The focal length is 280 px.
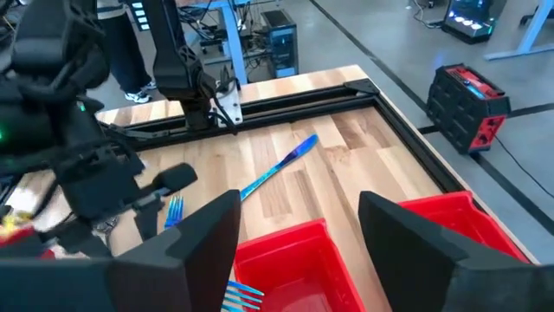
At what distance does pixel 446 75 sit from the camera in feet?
5.99

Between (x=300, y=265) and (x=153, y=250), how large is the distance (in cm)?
29.1

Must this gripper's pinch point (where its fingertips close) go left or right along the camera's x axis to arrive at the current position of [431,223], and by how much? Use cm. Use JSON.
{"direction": "right", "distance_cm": 3.3}

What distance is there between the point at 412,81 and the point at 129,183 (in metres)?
2.67

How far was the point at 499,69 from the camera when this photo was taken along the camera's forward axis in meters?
2.48

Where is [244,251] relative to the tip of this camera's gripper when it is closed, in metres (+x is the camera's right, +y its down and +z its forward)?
(-0.041, 0.079, 0.172)

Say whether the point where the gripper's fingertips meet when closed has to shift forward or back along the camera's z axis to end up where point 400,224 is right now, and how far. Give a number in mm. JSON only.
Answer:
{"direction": "back", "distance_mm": 31}

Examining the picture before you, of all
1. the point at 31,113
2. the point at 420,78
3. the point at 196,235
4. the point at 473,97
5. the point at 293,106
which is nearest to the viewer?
the point at 196,235

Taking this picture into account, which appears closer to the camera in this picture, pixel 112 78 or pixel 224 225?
pixel 224 225

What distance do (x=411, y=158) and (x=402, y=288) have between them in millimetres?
449

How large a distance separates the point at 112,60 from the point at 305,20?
2.55 m

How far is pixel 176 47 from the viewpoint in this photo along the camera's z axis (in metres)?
0.45

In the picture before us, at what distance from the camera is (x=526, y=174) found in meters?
1.63

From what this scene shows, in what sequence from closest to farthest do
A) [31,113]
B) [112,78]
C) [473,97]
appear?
[31,113]
[473,97]
[112,78]

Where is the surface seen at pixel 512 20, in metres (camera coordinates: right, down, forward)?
(2.666, -1.496, 3.141)

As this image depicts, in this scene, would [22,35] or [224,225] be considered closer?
[224,225]

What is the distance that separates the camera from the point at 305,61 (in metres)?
2.95

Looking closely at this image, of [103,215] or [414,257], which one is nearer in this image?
[414,257]

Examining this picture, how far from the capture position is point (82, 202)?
26.0 cm

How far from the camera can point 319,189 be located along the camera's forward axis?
1.481 ft

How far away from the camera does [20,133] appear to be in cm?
22.3

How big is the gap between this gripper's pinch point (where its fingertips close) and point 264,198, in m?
0.34

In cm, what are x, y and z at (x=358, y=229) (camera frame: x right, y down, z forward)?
(11.7, 10.5, 39.4)

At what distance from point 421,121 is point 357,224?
1967 millimetres

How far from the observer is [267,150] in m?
0.53

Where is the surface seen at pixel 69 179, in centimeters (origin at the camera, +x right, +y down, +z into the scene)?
(-18.8, 2.4, 25.6)

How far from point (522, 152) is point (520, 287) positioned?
7.476 ft
